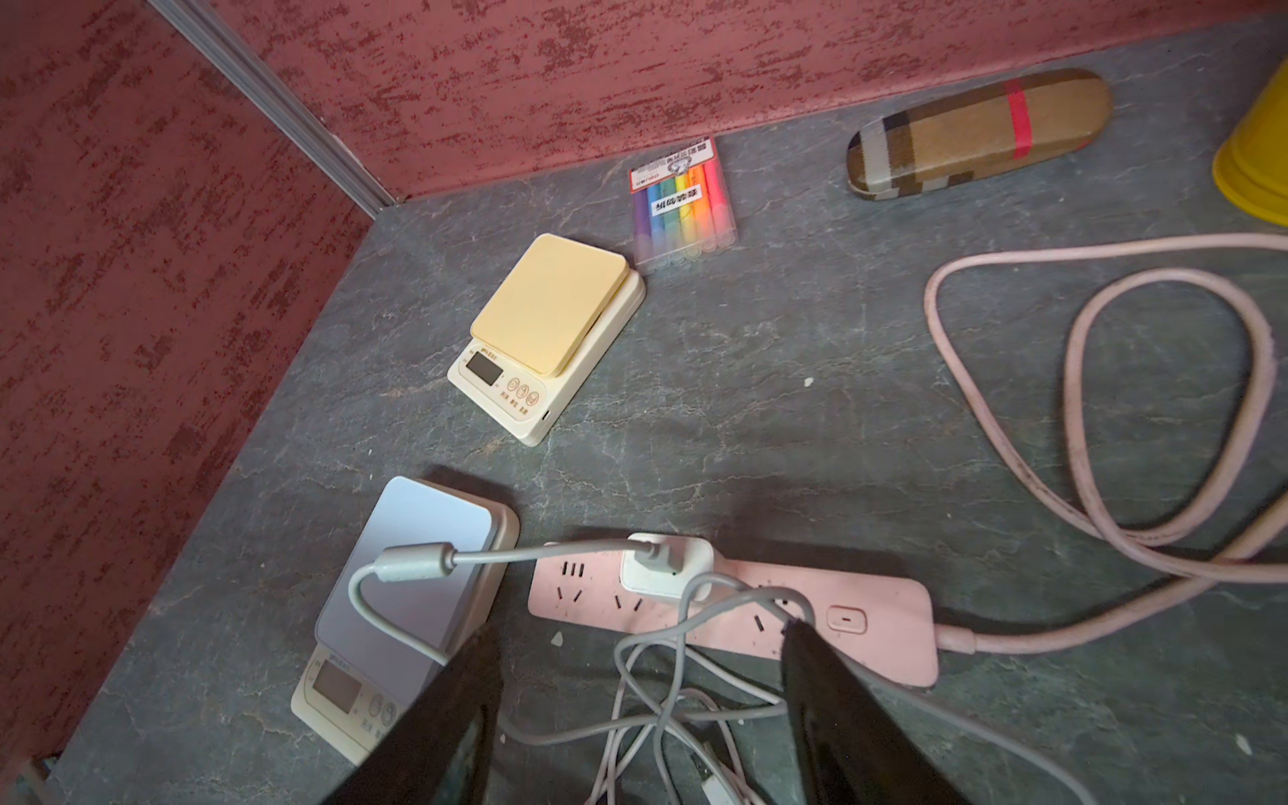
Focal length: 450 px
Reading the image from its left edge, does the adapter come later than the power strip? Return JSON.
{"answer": "no"}
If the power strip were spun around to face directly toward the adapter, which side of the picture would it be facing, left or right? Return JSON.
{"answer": "left"}
